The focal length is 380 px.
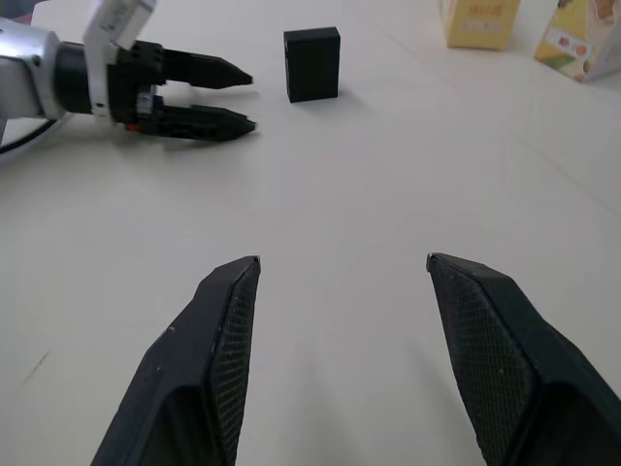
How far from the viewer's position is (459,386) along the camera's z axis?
0.083 meters

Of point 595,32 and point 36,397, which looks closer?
point 36,397

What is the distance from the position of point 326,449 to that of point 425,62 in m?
0.375

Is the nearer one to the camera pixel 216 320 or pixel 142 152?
pixel 216 320

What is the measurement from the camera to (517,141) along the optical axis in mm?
303

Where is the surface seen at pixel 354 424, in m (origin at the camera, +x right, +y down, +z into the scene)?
(0.019, 0.073, 0.145)

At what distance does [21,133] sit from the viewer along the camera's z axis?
0.314 metres

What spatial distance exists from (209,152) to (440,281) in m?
0.239

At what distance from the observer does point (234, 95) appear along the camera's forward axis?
349 millimetres

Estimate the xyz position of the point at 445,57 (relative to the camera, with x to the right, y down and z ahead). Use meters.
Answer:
(0.147, -0.184, 0.399)

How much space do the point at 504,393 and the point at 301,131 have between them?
0.274 meters

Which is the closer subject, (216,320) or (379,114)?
(216,320)

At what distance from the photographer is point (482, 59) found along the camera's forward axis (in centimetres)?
39.5

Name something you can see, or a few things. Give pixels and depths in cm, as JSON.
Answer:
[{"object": "box", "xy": [312, 63], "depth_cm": 31.9}]

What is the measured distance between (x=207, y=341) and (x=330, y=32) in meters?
0.311

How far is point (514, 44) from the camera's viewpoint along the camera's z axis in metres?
0.418

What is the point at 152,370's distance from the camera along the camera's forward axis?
61mm

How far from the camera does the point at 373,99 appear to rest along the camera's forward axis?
0.345 m
